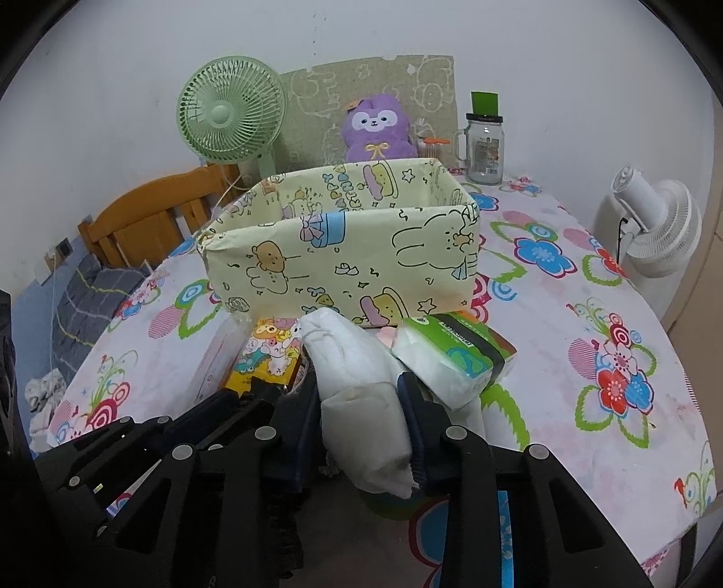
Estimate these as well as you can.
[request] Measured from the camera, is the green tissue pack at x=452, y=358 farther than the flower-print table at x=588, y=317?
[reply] no
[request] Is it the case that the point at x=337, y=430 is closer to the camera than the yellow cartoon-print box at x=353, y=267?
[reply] yes
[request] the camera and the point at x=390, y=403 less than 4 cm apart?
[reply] no
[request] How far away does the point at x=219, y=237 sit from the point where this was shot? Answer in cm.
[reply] 16.9
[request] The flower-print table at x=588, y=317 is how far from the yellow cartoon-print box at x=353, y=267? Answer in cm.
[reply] 21.4
